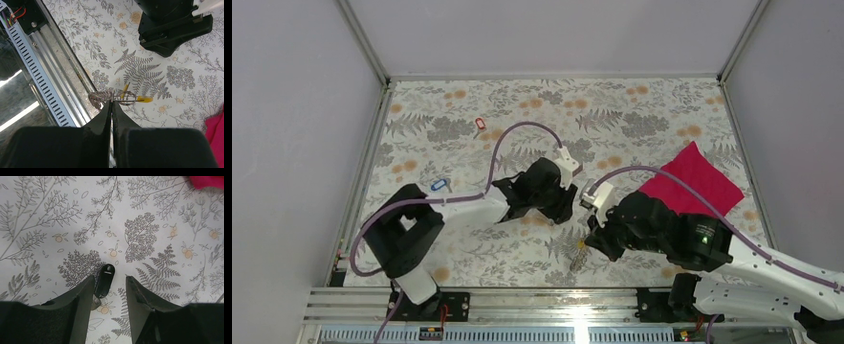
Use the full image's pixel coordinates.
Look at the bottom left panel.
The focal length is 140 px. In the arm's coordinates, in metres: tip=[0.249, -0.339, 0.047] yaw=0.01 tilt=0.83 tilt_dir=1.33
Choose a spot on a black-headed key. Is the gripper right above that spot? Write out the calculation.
Black-headed key: at (105, 280)
Spot straight below the gripper: (104, 274)
Offset right in the picture ≈ 0.002 m
Offset up in the picture ≈ -0.007 m
Picture right, in the arm's axes = (cos(yaw), sin(yaw)) = (cos(0.01), sin(0.01)) = (1.000, 0.010)
Picture up, in the arm's axes = (-sin(yaw), cos(yaw)) = (-0.010, 1.000)
Move = offset right * picture right + offset up * picture up = 0.002 * (1.000, 0.010) + (-0.007) * (-0.010, 1.000) = (0.002, -0.007) m
New position = tip + move = (0.249, -0.339) + (0.002, -0.007) = (0.251, -0.346) m
Distance to move = sqrt(0.002^2 + (-0.007)^2) = 0.007 m
Lined up (within 0.02 m)? 0.007 < 0.02, so yes
